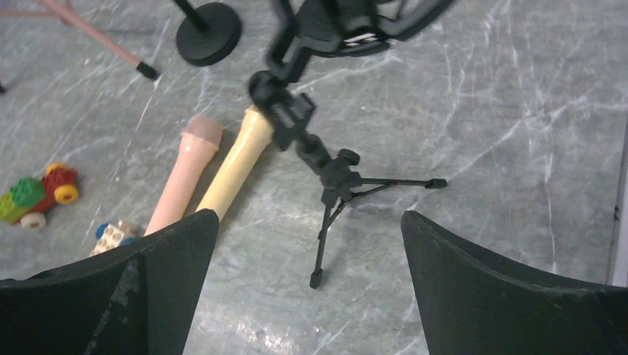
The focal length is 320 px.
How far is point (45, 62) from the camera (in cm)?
59.9
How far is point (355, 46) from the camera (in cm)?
11.8
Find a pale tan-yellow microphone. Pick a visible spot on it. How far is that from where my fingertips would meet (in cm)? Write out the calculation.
Where the fingertips would meet: at (307, 216), depth ≈ 14.9 cm
Pale tan-yellow microphone: at (254, 138), depth ≈ 38.4 cm
Ahead = object depth − fingertip depth = 38.4 − 14.9 = 23.5 cm
Right of the fingertips ≈ -7.2 cm
Down from the fingertips ≈ -6.3 cm
Distance = √(ahead² + right² + down²) = √(23.5² + (-7.2)² + (-6.3)²) = 25.4 cm
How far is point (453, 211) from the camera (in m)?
0.337
